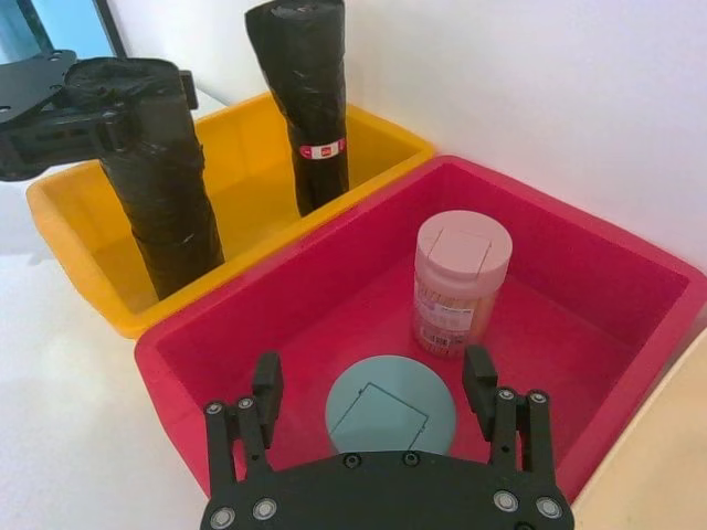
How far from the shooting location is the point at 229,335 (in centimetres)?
23.5

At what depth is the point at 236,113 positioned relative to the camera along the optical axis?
0.369m

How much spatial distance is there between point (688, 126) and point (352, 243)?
0.182 metres

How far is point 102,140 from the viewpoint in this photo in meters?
0.186

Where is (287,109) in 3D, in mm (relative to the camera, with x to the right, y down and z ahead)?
(-44, -100, 279)

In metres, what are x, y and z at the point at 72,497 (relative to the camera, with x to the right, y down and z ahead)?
(-0.150, 0.123, 0.227)

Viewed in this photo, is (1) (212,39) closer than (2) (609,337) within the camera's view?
No

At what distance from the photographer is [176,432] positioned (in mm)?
172

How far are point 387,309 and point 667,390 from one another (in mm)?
167

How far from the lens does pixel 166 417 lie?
17.6 centimetres

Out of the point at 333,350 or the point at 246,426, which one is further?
the point at 333,350

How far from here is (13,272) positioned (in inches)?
13.05

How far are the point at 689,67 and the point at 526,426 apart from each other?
0.179 meters

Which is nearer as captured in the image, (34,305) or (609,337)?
(609,337)

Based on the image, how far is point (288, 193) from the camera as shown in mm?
389

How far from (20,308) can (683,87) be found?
423 millimetres

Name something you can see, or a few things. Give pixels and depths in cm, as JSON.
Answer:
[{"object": "blue-lidded jar", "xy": [389, 413], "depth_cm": 15.9}, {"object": "garbage bag", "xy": [156, 187], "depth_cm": 21.9}]

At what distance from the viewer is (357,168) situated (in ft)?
1.224
